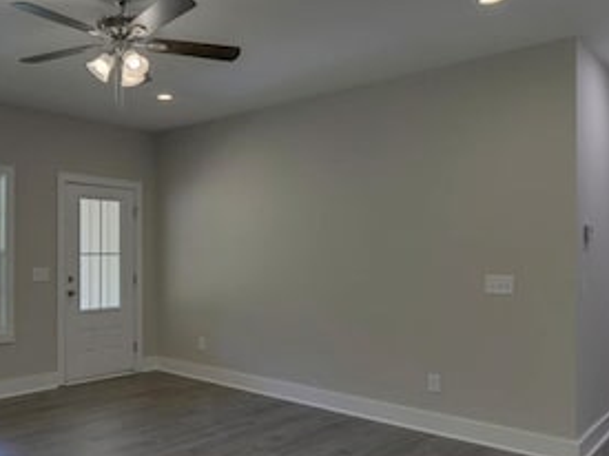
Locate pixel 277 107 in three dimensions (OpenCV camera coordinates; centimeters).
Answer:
(-30, -112, 574)

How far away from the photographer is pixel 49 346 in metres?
5.41

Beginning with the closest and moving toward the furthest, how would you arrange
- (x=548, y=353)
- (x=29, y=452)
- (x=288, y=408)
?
1. (x=29, y=452)
2. (x=548, y=353)
3. (x=288, y=408)

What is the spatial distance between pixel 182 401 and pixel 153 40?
3.34 m

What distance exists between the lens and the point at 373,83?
5.15m

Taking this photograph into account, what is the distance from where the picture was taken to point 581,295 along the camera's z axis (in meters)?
4.40

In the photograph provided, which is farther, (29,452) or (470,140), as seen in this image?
(470,140)

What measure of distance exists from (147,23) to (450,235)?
9.33 feet

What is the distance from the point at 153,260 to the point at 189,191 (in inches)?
36.3

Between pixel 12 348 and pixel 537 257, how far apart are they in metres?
4.29

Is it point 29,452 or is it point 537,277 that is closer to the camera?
point 29,452

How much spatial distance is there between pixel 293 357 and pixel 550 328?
81.8 inches

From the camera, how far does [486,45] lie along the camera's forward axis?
14.5 feet

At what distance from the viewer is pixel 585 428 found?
4440 mm

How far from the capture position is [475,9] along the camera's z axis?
3753 mm

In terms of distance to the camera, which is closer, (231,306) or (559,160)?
(559,160)

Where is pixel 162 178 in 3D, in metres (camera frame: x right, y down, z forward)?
(-1.63, -0.57, 6.63)

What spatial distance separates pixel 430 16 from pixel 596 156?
1750 millimetres

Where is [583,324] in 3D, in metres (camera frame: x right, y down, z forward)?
(1.71, 0.63, 4.43)

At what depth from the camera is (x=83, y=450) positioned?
3.75m

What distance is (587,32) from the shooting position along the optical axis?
13.9 ft

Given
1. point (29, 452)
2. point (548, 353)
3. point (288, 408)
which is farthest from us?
point (288, 408)

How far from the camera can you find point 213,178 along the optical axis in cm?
618
